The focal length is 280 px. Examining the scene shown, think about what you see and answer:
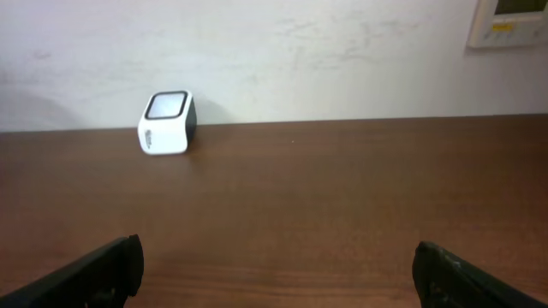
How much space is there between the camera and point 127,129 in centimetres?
65.9

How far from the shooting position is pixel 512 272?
10.63 inches

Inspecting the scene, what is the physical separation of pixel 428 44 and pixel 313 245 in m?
0.464

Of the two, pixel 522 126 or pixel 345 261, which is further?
pixel 522 126

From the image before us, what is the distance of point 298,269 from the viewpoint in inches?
11.38

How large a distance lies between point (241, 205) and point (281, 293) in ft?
0.472

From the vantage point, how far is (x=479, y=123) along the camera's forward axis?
0.559m

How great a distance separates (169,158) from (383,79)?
0.459 metres

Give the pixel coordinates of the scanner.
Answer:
(167, 122)

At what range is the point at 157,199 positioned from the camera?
0.412 metres

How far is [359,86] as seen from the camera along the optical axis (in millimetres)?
588

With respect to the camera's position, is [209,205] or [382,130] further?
[382,130]

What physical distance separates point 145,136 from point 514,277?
0.553m

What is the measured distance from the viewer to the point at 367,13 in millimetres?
518

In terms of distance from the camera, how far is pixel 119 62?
60.0cm

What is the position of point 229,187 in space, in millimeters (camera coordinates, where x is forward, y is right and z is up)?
(427, -64, -53)

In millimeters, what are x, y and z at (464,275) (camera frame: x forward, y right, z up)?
(67, 47, -30)

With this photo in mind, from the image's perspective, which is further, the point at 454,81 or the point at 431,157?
the point at 454,81

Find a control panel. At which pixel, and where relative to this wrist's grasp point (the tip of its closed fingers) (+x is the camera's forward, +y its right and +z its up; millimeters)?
(509,21), offset (408, 435, 274)
